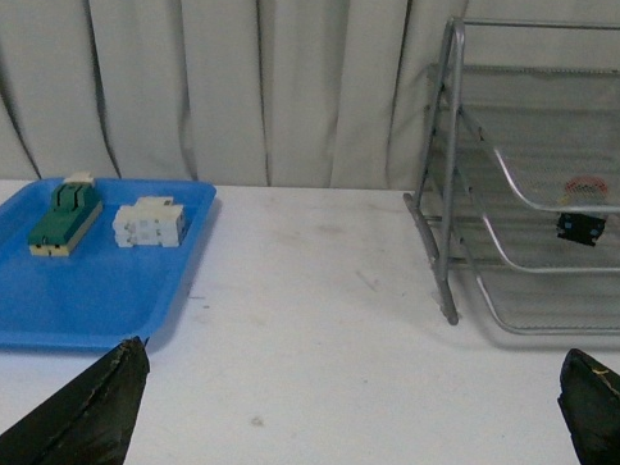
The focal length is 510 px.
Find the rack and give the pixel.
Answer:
(448, 255)

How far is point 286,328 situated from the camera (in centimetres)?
49.1

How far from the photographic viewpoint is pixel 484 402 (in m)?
0.420

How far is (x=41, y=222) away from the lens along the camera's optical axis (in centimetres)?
62.1

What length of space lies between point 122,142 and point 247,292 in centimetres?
31.7

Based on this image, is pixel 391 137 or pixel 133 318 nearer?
pixel 133 318

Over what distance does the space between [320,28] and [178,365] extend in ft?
1.401

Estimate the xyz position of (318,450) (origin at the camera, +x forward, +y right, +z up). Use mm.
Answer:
(377, 6, -161)

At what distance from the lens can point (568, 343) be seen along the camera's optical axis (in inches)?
19.04

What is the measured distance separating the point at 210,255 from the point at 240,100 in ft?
0.704

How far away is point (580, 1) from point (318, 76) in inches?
12.68

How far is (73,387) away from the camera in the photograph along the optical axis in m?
0.081

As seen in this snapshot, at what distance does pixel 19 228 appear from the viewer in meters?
0.636

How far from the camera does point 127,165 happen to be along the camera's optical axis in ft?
2.377

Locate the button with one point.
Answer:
[582,228]

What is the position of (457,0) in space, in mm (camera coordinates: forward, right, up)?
(605, 174, 273)

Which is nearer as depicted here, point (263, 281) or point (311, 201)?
point (263, 281)

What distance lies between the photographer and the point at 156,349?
460 mm

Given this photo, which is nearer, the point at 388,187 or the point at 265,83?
the point at 265,83
